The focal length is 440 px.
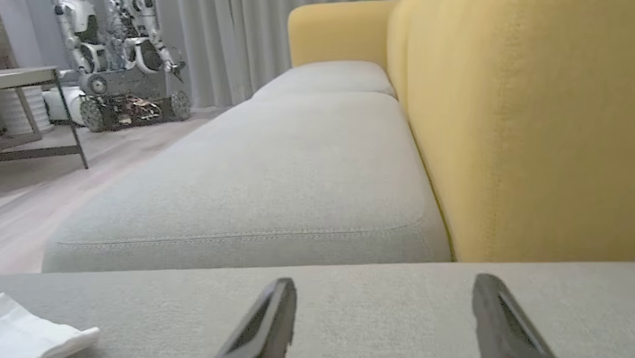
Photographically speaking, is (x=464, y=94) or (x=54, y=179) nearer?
(x=464, y=94)

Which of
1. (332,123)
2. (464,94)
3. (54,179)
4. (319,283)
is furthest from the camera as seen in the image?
(54,179)

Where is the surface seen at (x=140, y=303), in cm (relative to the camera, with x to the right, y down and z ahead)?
(-14.1, 10.0, 36.2)

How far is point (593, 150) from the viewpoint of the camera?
1.435ft

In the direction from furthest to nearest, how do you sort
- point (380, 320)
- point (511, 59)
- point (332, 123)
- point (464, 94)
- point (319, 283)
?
point (332, 123)
point (464, 94)
point (511, 59)
point (319, 283)
point (380, 320)

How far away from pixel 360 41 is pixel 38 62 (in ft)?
8.50

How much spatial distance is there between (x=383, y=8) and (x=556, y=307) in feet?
8.58

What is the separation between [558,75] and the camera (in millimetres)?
426

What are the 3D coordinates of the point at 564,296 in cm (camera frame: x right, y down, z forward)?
(19.1, 8.9, 31.2)

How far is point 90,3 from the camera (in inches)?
139.68

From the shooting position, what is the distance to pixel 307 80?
197.6 cm

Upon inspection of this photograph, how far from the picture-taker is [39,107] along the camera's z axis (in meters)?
3.35

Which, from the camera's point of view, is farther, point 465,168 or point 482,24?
point 465,168

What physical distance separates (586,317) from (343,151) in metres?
0.56

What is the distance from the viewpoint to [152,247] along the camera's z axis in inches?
23.44

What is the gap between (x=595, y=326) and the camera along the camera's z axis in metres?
0.27

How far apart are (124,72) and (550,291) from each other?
11.224 ft

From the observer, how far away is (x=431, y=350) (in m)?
0.26

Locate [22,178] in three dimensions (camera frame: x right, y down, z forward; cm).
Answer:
(-135.4, 1.0, 224.8)

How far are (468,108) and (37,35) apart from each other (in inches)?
163.65

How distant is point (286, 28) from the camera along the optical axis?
3.63 metres

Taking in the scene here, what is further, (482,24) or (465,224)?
(465,224)

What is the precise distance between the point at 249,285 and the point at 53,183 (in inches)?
80.80
